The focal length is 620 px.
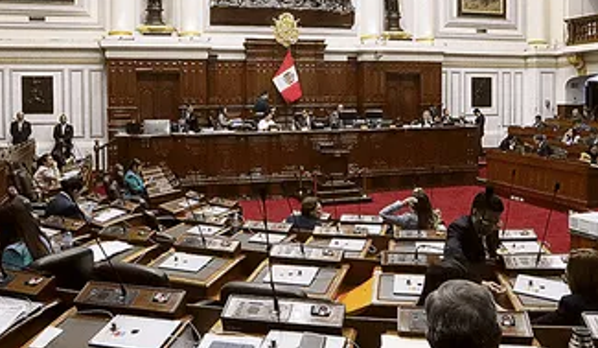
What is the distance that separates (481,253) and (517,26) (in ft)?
51.4

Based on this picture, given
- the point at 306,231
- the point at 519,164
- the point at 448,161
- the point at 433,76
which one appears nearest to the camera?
the point at 306,231

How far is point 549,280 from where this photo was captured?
12.6ft

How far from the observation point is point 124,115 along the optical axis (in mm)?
14165

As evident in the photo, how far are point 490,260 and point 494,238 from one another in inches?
7.0

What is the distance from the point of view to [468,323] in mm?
1838

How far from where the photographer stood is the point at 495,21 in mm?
17663

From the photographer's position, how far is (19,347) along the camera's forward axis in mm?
2841

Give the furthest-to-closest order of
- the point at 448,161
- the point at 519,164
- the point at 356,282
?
the point at 448,161 > the point at 519,164 > the point at 356,282

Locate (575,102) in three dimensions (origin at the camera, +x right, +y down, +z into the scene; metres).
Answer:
(8.26, -2.16, 18.49)

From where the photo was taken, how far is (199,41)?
47.3 ft

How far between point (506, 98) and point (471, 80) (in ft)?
4.30

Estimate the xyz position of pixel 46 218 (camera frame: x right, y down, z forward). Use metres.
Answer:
(-2.28, 0.39, 5.74)

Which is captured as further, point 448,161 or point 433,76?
point 433,76

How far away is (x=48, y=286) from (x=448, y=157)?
11.3m

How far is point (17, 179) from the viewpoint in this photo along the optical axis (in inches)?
278

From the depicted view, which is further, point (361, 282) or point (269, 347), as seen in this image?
point (361, 282)

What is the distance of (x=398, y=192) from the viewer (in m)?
12.8

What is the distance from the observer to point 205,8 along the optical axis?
14.9 metres

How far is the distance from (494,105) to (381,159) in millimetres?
6426

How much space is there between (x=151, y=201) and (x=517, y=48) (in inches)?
535

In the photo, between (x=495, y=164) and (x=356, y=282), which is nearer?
(x=356, y=282)

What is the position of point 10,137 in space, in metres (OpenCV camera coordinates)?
(-6.45, -0.84, 13.96)
